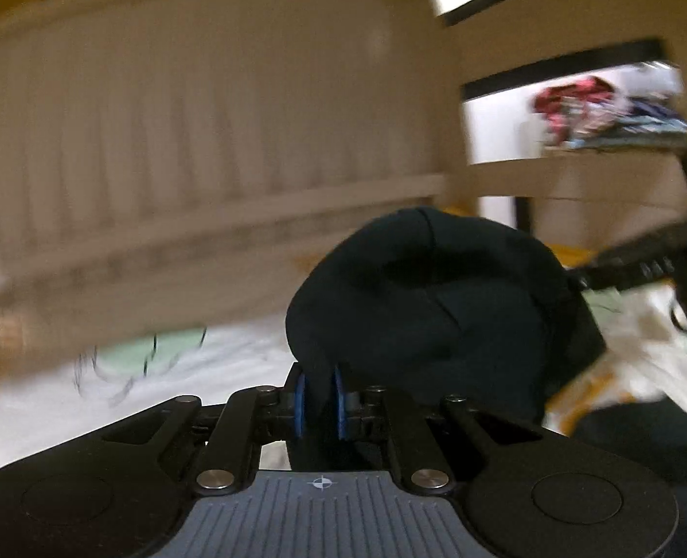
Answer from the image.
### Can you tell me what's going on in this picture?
A robot gripper is in front of a bunched-up dark cloth, with a white surface, brown panels and part of another black mechanical arm in the blurry background.

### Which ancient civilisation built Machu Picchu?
The Inca

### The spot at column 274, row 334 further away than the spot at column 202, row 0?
No

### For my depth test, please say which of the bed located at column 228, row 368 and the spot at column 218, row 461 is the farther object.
The bed located at column 228, row 368

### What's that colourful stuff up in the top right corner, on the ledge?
It looks like a pile of fabric or clothes, with some red and blue in it.

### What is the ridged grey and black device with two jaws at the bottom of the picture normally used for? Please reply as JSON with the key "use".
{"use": "gripping and holding objects"}

